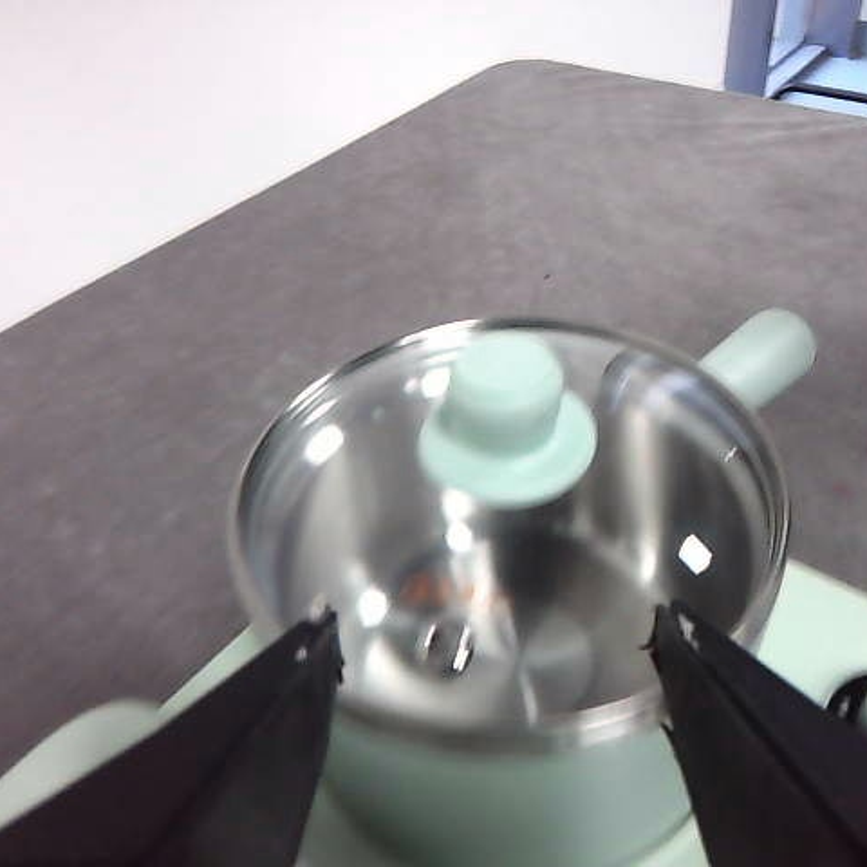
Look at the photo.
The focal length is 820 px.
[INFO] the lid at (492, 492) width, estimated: 6 in
